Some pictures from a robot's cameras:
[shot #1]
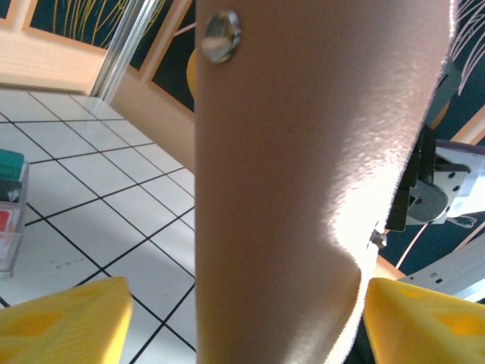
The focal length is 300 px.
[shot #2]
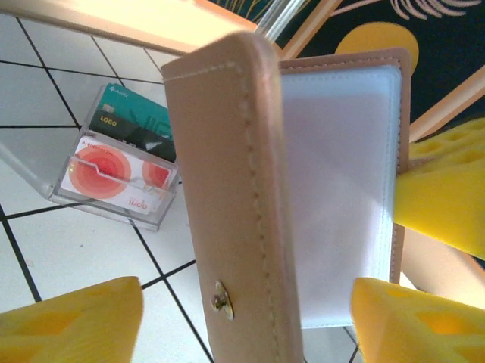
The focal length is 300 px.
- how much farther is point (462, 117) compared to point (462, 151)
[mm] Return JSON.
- {"estimate_mm": 471}
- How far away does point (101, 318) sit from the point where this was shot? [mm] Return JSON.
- {"estimate_mm": 70}
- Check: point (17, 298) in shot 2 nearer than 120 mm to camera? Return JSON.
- {"estimate": false}
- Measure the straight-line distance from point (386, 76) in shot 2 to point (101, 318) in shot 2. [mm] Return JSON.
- {"estimate_mm": 107}
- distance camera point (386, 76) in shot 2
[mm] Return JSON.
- {"estimate_mm": 97}
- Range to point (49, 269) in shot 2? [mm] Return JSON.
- {"estimate_mm": 235}
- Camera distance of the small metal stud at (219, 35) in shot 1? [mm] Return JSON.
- {"estimate_mm": 59}
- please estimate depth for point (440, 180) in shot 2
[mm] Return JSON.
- {"estimate_mm": 101}
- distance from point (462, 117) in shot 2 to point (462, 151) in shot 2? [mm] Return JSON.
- {"estimate_mm": 599}
